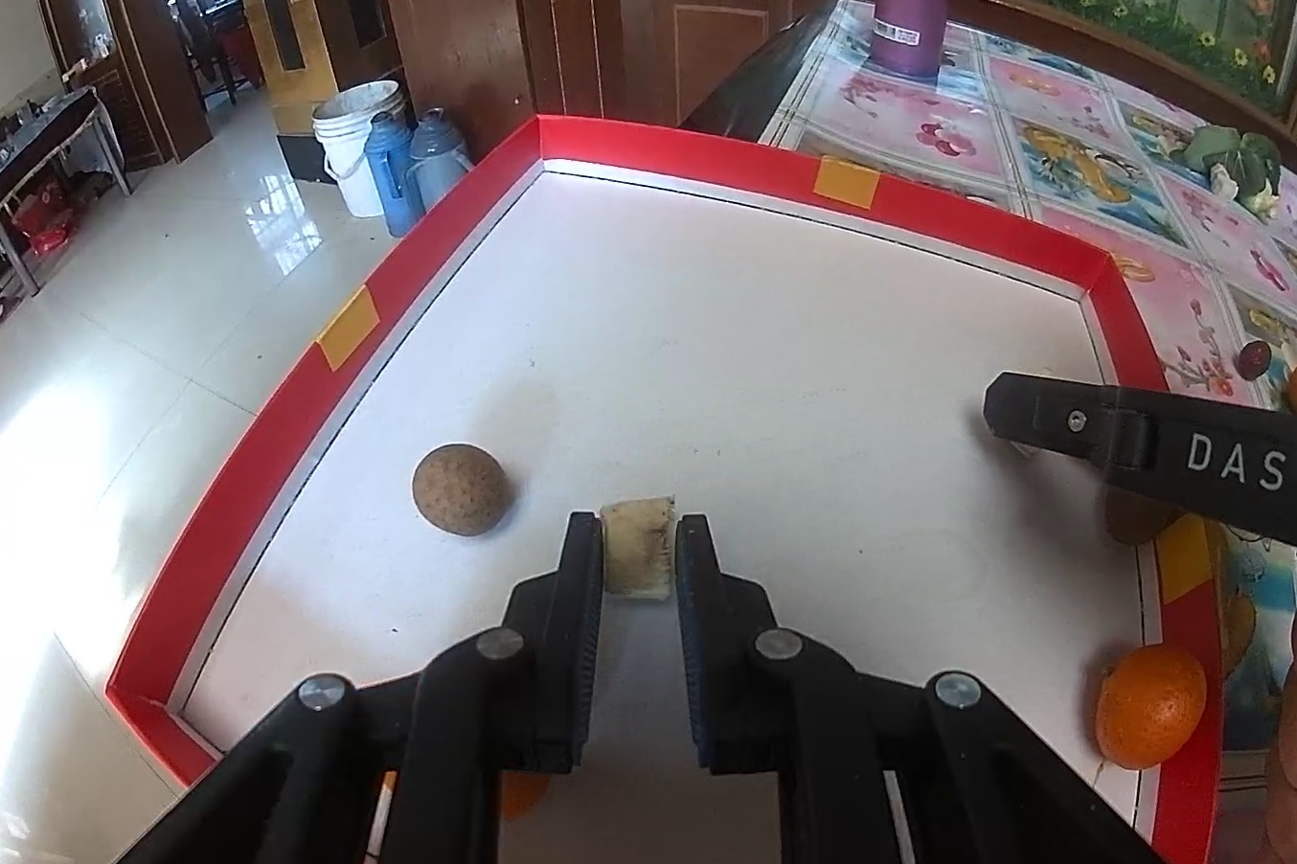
Prompt: Would the red-rimmed tray located at (845, 180) appear on the right or left if this photo were shown unmirrored?
[1] right
[2] left
Response: [1] right

Prompt: Measuring x from the photo's centre, increasing to the left, is the red-rimmed tray located at (845, 180)'s horizontal error positive or negative?
[1] negative
[2] positive
Response: [1] negative

